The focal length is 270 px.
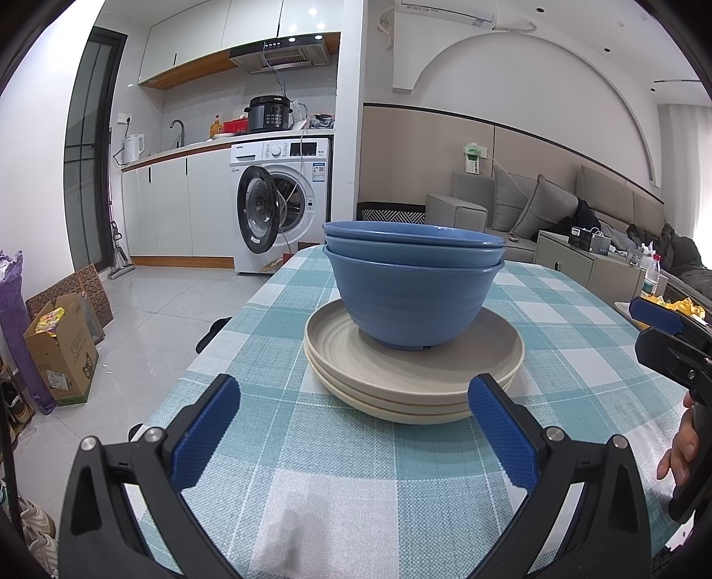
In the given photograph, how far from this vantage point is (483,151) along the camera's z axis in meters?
1.725

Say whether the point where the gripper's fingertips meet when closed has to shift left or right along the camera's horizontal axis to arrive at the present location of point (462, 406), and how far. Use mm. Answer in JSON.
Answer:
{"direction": "right", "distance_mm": 70}

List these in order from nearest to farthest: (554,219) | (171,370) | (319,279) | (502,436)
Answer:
1. (502,436)
2. (319,279)
3. (171,370)
4. (554,219)

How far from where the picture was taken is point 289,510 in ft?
0.389

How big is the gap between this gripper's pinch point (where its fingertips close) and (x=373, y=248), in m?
0.086

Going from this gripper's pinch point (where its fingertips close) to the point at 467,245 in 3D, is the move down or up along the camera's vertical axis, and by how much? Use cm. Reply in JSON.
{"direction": "up", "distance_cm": 6.8}

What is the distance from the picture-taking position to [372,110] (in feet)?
5.608

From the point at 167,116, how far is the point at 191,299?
1.985m

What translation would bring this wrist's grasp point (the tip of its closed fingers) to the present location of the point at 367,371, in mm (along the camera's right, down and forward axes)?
(11, 26, 83)

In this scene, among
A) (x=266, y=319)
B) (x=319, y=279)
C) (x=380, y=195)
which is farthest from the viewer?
(x=380, y=195)

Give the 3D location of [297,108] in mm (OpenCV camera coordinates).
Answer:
(-383, -1262, 1500)

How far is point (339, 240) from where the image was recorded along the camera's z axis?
0.644ft

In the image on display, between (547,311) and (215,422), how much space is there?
471 mm

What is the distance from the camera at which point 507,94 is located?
59.64 inches

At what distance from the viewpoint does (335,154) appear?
139.4 cm

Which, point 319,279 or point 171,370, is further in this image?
point 171,370

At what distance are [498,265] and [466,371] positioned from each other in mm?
91

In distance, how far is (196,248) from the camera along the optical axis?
1734 millimetres

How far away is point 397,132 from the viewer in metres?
1.766

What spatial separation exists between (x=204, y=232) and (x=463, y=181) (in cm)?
190.3

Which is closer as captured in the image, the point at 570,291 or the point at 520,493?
the point at 520,493

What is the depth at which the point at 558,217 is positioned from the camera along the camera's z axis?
1.365 meters

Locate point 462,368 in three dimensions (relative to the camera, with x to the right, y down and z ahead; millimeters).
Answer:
(92, 61, 215)

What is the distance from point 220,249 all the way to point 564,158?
9.595 feet

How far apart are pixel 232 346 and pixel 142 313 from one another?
1.347 m

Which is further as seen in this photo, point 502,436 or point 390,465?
point 390,465

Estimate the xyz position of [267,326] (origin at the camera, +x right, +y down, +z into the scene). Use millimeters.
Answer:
(-101, 36, 305)
